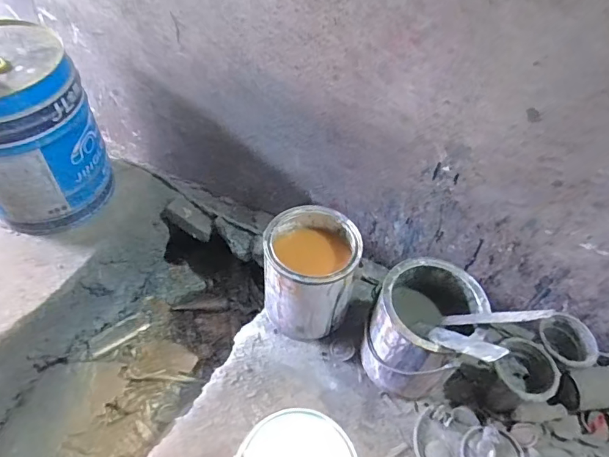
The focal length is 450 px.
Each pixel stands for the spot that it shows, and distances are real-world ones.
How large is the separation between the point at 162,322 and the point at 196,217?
0.296 m

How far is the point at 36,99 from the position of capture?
2.625ft

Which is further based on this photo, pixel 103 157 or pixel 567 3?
pixel 103 157

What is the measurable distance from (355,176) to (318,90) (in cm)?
18.5

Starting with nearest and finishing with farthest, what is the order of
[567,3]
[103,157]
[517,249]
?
[567,3] < [517,249] < [103,157]

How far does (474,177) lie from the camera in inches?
28.42

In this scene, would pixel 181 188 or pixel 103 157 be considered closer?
pixel 103 157

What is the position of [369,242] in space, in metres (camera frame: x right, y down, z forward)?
(0.139, 0.029, 0.961)

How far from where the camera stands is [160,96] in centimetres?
97.5

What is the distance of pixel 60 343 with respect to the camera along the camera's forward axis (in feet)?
3.164

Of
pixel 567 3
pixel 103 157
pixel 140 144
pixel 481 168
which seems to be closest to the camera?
pixel 567 3

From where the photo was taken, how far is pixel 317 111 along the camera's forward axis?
30.85 inches

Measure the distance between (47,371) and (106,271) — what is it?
0.255 metres

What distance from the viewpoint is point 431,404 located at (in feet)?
2.585

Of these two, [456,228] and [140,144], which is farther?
[140,144]

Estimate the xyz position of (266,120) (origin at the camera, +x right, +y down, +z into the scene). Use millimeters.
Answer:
(-73, -209, 863)

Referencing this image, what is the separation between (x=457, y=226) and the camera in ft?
2.667

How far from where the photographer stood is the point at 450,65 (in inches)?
24.01

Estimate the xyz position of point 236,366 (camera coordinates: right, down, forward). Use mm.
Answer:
(-125, 252, 818)

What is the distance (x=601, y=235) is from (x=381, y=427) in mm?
466

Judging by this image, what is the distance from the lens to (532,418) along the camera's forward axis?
0.764m

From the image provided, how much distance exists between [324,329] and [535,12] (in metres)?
0.585

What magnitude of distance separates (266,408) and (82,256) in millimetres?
534
